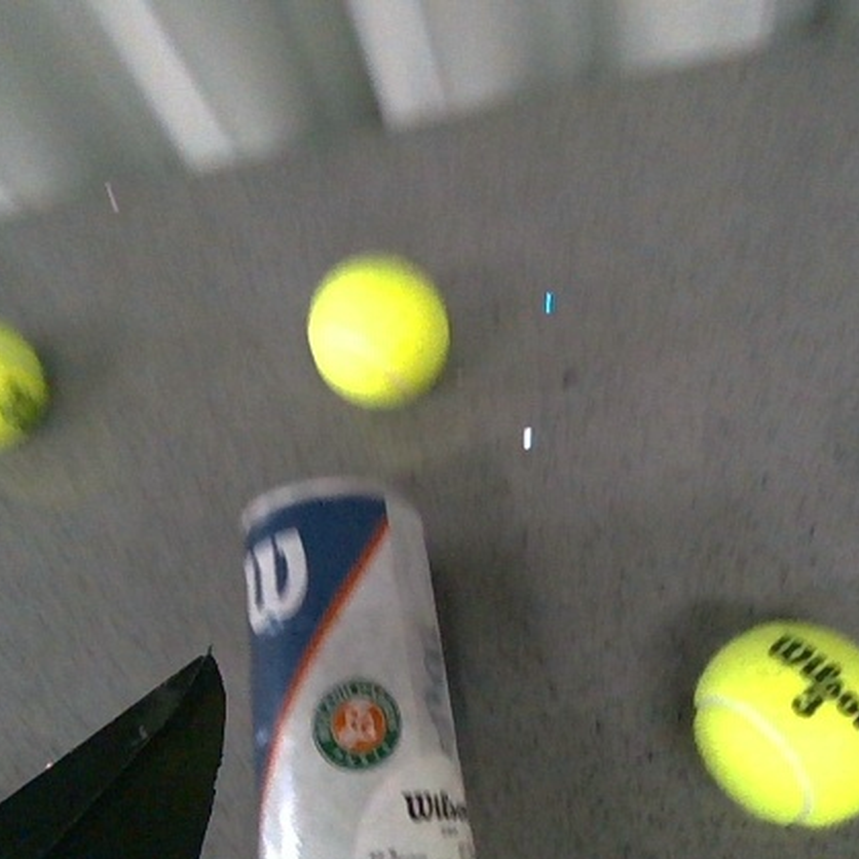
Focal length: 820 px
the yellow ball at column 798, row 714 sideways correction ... Right by 3.7 inches.
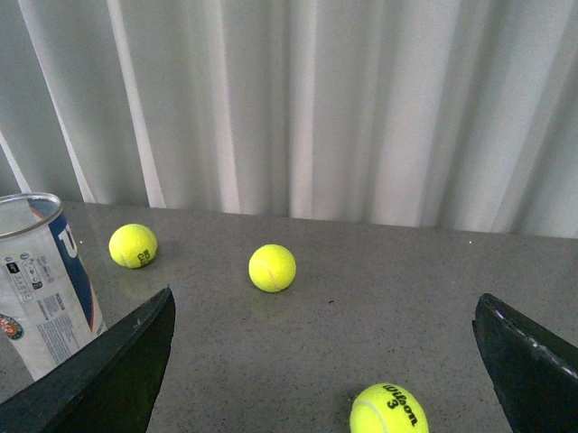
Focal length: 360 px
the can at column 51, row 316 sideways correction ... Left by 8.5 inches.
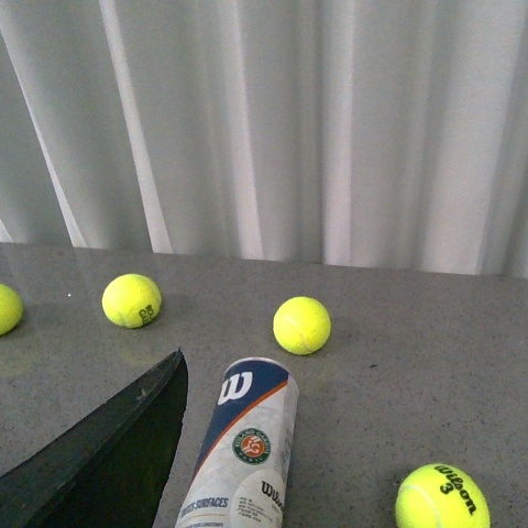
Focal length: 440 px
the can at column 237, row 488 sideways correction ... Left by 2.9 inches.
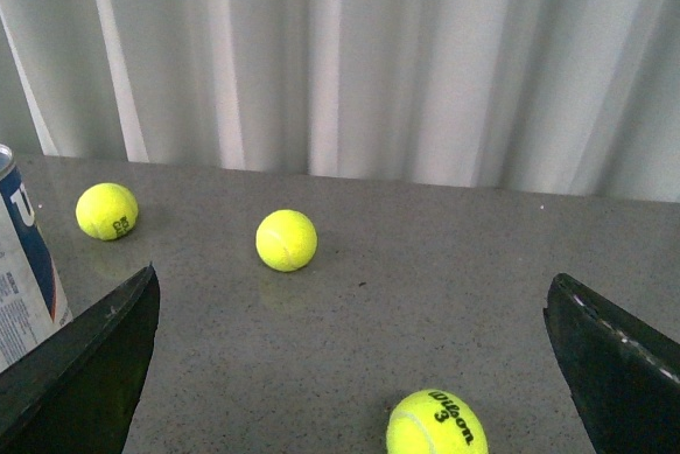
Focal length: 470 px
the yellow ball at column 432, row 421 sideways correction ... Right by 3.0 inches.
